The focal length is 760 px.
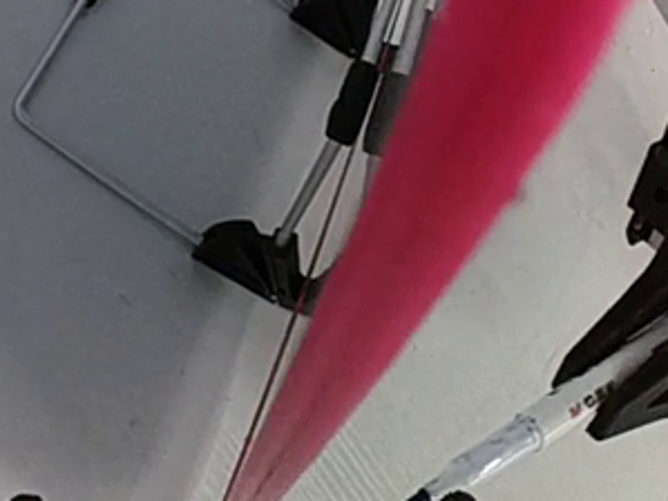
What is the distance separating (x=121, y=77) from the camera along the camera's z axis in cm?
32.7

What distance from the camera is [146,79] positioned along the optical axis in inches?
13.17

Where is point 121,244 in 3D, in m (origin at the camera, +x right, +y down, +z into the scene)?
(-0.087, -0.001, 0.305)

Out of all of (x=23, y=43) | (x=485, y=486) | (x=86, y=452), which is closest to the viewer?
(x=86, y=452)

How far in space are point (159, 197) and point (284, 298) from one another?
71 mm

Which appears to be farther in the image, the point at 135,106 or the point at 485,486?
the point at 485,486

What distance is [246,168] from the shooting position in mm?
354

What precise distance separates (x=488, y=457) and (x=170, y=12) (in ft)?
0.910

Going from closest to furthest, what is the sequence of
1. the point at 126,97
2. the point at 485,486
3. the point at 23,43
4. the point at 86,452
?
the point at 86,452 < the point at 23,43 < the point at 126,97 < the point at 485,486

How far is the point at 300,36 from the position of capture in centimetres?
40.2

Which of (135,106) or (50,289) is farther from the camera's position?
(135,106)

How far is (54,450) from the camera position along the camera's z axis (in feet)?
0.867

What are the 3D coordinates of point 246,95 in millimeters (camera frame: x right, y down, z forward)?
(-43, -76, 367)

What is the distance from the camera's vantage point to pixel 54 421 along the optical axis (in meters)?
0.268

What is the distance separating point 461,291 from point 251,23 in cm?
18.4

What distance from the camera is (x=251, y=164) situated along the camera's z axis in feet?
1.173

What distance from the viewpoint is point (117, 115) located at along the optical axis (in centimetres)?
32.0

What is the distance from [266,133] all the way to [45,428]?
0.583 feet

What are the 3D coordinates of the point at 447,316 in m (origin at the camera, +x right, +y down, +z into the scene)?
(0.061, 0.036, 0.406)

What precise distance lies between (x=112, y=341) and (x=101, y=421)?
1.28 inches

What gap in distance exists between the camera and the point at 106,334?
29.0 cm

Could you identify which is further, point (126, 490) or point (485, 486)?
point (485, 486)

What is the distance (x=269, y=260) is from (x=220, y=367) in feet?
0.167
